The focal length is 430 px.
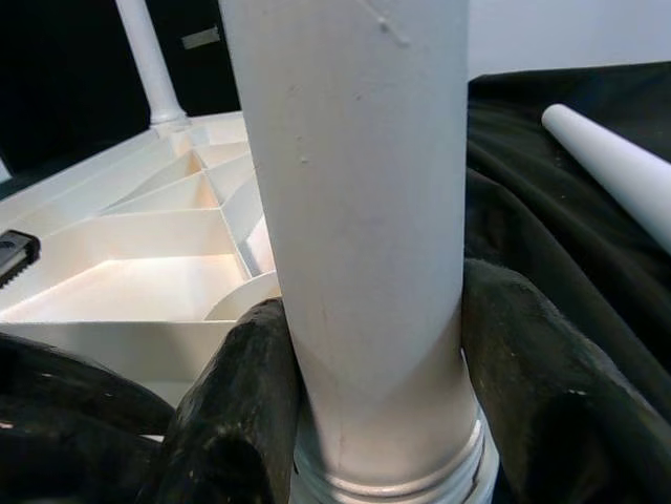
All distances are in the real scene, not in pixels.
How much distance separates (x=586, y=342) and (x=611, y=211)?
0.27 meters

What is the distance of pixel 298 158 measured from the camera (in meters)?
0.06

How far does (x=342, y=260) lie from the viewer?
0.07 m

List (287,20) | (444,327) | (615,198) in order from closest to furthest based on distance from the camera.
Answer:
(287,20)
(444,327)
(615,198)

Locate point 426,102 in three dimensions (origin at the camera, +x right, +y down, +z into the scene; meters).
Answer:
(0.013, -0.021, 0.061)

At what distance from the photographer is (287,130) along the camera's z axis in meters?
0.06

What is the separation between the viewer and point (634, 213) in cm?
26.3

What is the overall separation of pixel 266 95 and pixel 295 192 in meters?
0.01

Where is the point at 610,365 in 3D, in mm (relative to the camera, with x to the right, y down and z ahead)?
(39, 17, 60)

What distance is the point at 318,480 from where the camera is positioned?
88 millimetres

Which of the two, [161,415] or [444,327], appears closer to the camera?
[444,327]

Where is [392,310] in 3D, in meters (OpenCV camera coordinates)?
(0.009, 0.010, 0.070)

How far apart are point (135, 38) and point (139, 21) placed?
20mm

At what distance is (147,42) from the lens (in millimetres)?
525

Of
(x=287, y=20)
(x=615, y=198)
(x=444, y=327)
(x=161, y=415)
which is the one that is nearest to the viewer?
(x=287, y=20)

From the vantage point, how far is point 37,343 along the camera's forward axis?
4.27 inches

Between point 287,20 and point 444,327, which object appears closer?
point 287,20

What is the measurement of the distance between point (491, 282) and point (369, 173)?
0.03 m

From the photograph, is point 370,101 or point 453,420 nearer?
point 370,101

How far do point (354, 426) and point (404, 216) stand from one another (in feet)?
0.14

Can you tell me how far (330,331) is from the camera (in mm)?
73

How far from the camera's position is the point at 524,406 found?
2.40 inches

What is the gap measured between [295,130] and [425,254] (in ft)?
0.09
